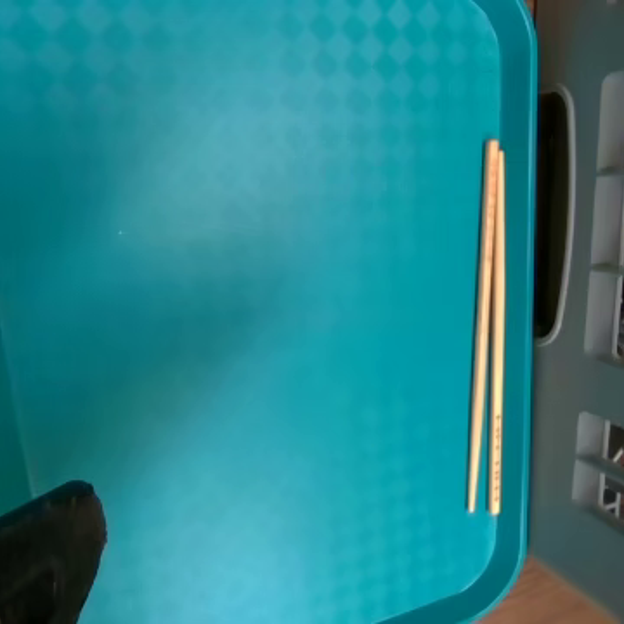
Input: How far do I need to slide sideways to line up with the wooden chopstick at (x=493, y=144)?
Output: 72 mm right
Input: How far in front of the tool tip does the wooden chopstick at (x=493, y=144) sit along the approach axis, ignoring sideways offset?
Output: About 275 mm
